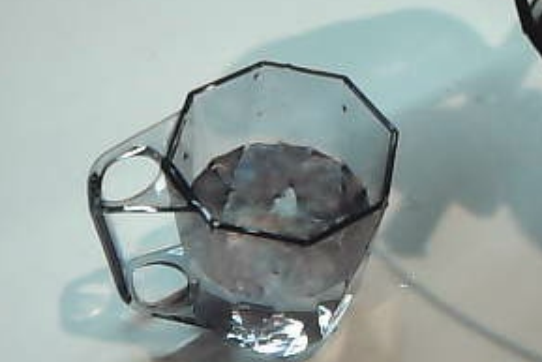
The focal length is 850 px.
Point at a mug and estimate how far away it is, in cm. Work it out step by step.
Position in the image: (244, 233)
Opposite edges: (115, 146), (370, 241)
Span in the image = √((370 - 115)² + (241 - 146)²) = 272 px
Real span ≈ 9.7 cm
Depth = focal length × real span / span in the image = 850 × 9.7 / 272 = 30.3 cm
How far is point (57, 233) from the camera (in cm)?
38.8
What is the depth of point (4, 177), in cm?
40.6
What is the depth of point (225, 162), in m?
0.335
